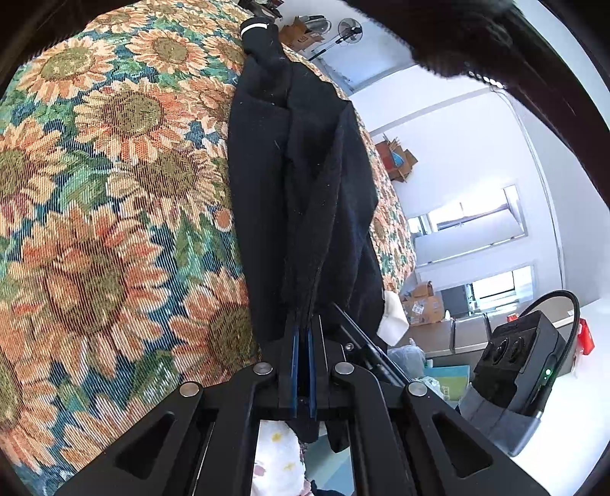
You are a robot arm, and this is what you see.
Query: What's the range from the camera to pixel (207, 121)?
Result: Depth: 14.1 cm.
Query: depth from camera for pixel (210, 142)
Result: I'd say 14.1 cm.
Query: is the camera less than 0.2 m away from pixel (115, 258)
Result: Yes
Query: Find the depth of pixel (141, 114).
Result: It's roughly 9.9 cm from the lens.
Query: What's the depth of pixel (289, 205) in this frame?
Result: Roughly 16.2 cm from the viewpoint.
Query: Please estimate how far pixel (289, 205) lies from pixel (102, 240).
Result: 12.1 cm or so.
